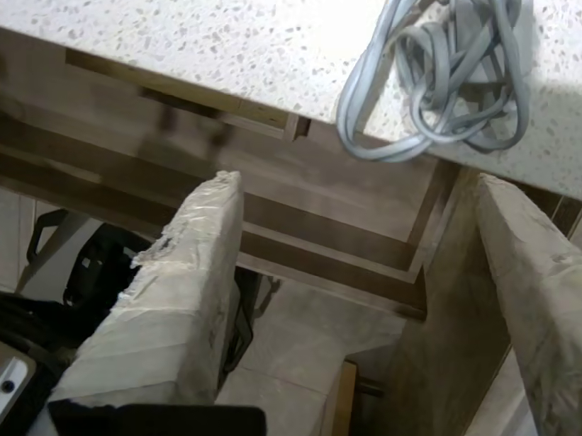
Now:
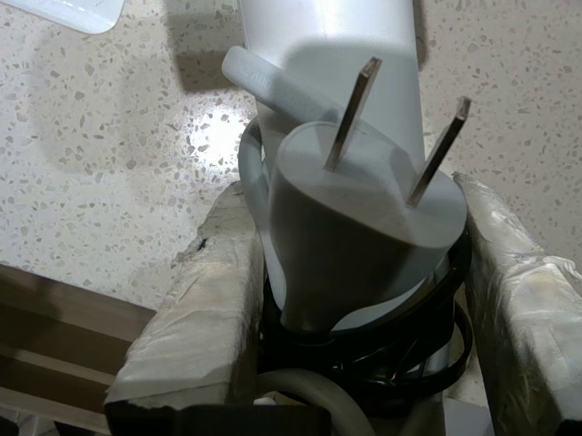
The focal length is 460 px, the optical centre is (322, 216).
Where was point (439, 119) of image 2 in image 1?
out of view
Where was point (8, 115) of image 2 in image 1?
out of view
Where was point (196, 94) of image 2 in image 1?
out of view
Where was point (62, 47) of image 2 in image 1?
out of view
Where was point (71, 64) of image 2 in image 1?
out of view
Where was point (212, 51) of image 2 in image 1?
out of view
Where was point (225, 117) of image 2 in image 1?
out of view
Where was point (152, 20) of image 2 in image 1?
out of view
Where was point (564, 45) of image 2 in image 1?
out of view
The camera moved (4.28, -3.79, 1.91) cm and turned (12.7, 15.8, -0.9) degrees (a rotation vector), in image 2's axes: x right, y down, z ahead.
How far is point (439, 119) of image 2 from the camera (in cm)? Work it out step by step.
Match in image 1: out of view, so can't triangulate
Depth by eye ≈ 27.2 cm
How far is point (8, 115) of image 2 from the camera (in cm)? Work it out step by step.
Match in image 1: out of view, so can't triangulate
Depth by eye ≈ 25.1 cm
